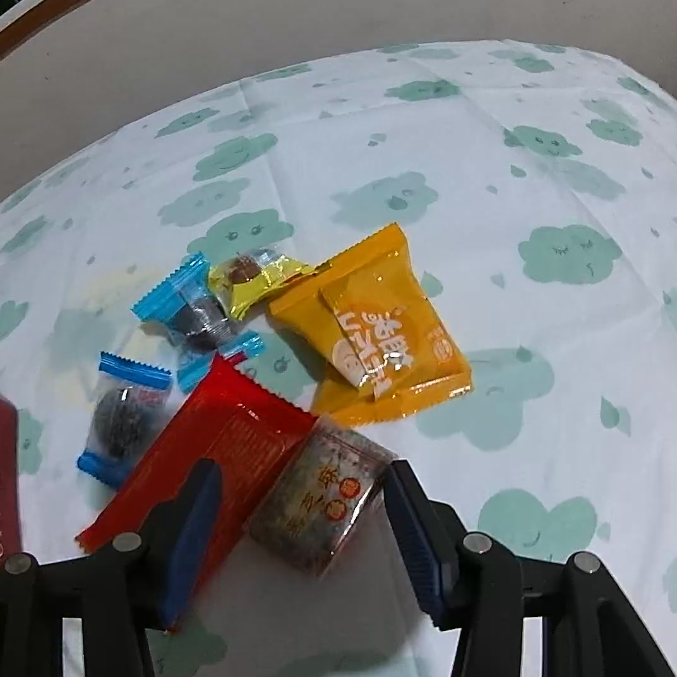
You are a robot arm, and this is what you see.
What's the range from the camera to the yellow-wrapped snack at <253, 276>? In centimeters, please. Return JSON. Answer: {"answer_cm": 16.5}
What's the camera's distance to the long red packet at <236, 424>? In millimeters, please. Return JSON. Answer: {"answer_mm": 151}
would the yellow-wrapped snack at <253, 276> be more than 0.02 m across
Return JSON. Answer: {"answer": true}
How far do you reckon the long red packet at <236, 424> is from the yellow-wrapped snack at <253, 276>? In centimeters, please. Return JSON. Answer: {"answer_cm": 6.4}
